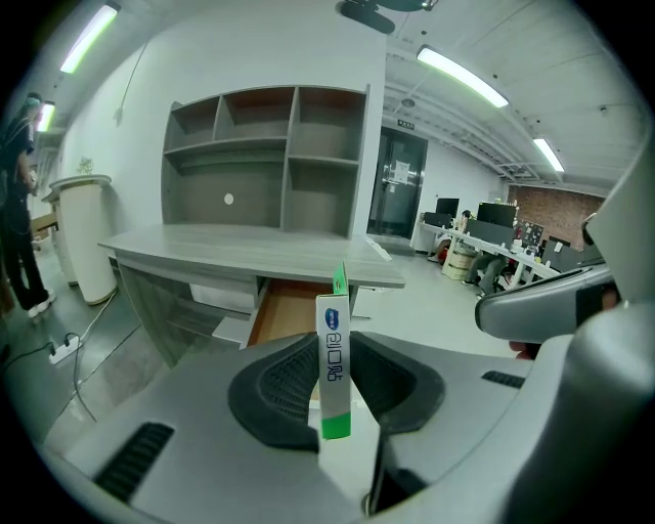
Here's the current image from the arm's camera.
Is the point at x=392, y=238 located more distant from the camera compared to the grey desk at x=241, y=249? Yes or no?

yes

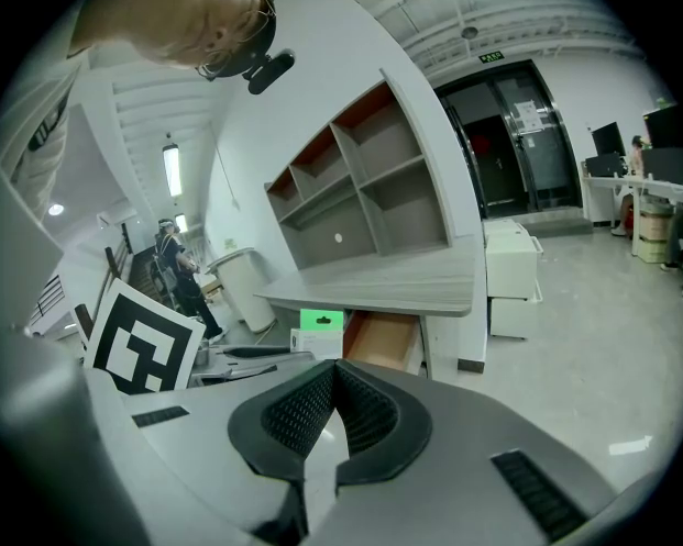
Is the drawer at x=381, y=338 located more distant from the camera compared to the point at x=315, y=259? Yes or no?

no

